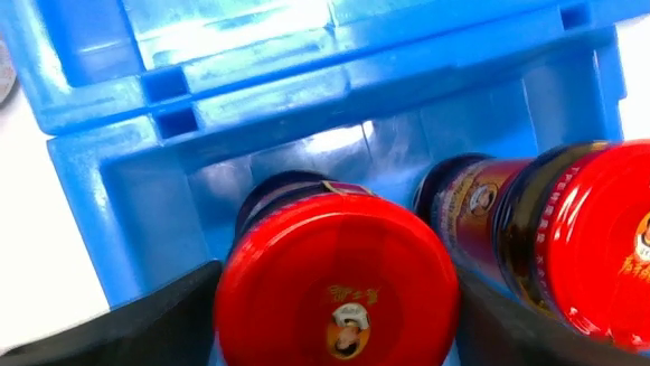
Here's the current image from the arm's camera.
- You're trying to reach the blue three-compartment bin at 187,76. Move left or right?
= left
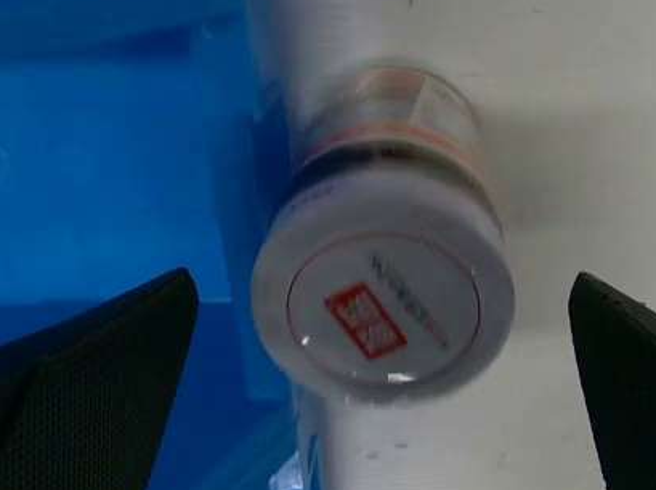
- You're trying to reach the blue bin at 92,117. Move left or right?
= left
